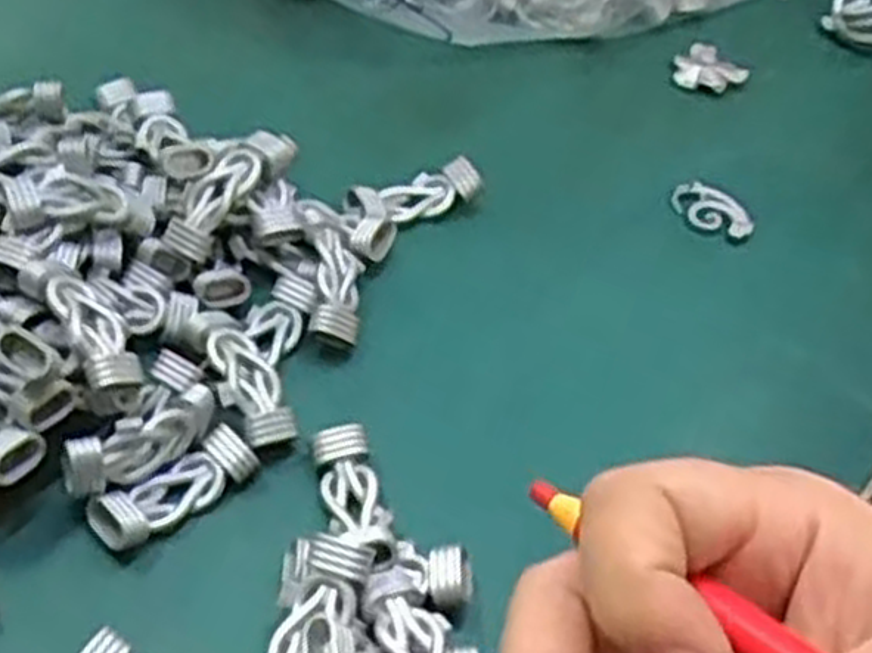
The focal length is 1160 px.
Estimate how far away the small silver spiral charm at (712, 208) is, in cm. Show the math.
Edge pixels: (672, 192), (753, 232)
Actual size ≈ 3.0 cm
Size in the image = √((753 − 672)² + (232 − 192)²) = 90 px
Depth = focal length × actual size / size in the image = 1160 × 3.0 / 90 = 38.7 cm
